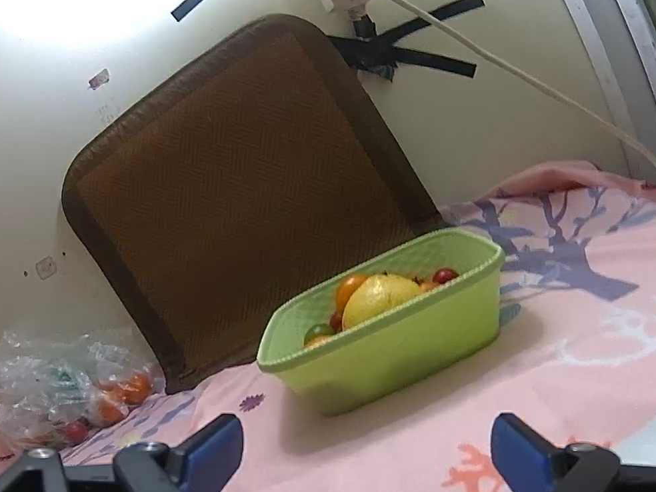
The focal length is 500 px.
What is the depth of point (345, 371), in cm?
28.8
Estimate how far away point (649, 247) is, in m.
0.303
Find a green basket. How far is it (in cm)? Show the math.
Location: (418, 338)
Opposite edges: (276, 375), (499, 270)
Size in the image = sqrt((499 - 276)^2 + (375 - 270)^2) = 246 px
Actual size: about 14.4 cm
Depth = focal length * actual size / size in the image = 500 * 14.4 / 246 = 29.3 cm
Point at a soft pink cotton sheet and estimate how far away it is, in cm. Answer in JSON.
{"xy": [655, 329], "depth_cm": 22.7}
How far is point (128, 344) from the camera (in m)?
0.584
